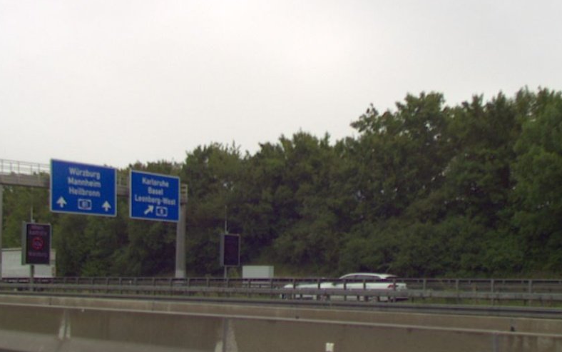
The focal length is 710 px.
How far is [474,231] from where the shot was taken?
148ft

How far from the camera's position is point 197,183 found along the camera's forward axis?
6531cm

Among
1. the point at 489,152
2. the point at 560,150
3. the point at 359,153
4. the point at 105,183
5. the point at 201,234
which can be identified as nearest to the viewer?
the point at 560,150

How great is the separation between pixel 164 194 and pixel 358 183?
14.9m

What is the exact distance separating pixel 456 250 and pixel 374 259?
5.70m

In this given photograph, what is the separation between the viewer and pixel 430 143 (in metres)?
54.3

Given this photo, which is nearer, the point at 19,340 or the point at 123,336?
the point at 123,336

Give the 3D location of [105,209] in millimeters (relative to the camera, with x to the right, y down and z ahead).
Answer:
(-12592, 2333, 50554)

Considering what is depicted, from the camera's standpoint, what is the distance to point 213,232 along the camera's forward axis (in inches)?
2352

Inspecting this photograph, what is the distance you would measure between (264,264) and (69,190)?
17.5m

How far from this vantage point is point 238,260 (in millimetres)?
55347

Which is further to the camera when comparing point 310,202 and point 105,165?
point 310,202

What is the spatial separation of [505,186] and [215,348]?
4365 centimetres

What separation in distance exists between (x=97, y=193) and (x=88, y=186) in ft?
2.86

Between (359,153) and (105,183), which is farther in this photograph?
(359,153)

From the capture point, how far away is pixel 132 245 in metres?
64.9

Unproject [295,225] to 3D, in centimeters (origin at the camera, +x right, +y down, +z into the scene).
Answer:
(115, 397, 5868)

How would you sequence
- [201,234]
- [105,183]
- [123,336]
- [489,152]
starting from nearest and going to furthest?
[123,336], [489,152], [105,183], [201,234]

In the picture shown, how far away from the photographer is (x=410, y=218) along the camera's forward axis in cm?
4954

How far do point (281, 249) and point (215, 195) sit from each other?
14582 millimetres

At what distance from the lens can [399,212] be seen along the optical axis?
177 ft

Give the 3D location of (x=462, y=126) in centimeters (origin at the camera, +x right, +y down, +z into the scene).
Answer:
(1275, -334, 5155)

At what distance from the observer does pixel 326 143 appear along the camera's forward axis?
6212cm
